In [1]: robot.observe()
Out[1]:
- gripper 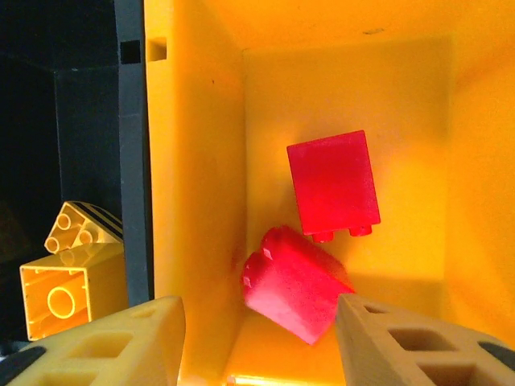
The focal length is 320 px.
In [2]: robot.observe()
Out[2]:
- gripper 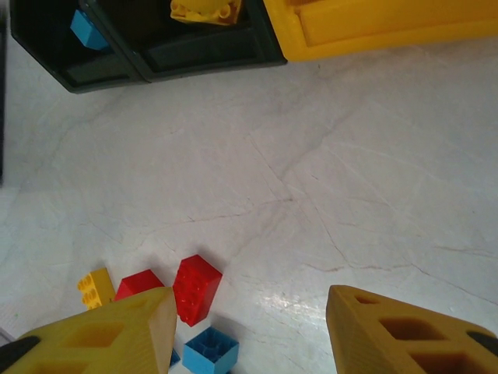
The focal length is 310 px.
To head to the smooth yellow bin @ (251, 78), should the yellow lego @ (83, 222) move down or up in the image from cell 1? up
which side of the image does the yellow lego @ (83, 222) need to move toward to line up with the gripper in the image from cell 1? right
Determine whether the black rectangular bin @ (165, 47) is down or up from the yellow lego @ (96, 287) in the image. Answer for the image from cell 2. up
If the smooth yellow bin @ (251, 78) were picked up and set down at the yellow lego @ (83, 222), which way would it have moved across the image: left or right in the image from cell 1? left
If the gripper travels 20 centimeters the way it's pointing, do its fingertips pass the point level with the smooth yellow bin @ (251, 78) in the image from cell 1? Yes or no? yes
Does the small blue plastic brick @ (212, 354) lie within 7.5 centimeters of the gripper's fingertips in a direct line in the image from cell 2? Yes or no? no
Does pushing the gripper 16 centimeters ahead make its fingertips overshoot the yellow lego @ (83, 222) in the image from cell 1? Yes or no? yes
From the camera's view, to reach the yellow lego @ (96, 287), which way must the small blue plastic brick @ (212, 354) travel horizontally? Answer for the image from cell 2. left
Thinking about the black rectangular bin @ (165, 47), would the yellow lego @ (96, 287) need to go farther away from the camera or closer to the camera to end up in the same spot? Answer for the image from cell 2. closer
